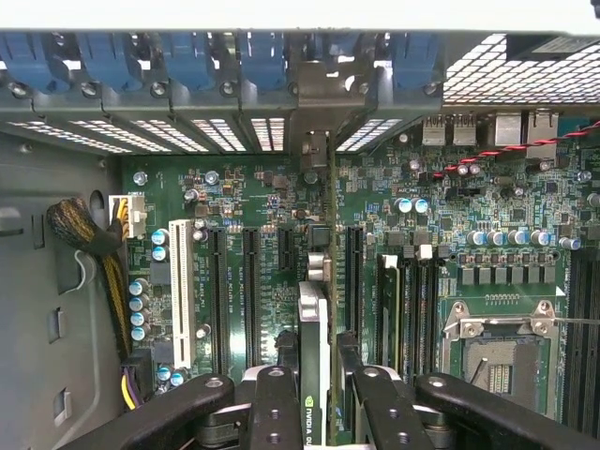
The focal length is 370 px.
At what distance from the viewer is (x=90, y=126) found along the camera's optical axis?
130 millimetres

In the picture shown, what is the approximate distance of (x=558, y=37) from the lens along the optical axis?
0.081 m

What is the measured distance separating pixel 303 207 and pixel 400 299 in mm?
82

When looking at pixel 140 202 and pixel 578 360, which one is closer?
pixel 140 202

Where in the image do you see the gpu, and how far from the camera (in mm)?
[313,367], 144 mm

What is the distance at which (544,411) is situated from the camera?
0.779 ft

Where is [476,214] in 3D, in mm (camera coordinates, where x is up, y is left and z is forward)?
(9, -110, 227)

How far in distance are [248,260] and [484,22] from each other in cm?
17.5

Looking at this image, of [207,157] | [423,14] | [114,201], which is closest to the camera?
[423,14]

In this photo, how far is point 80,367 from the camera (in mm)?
183

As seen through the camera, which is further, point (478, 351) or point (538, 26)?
point (478, 351)

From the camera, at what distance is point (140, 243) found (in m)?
0.219

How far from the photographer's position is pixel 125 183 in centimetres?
21.7

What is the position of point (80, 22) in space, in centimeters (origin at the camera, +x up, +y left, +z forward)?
(3.8, 4.1, 6.8)

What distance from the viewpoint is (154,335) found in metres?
0.223

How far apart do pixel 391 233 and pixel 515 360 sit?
11.6cm

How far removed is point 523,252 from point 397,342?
100mm

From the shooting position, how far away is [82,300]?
0.186m
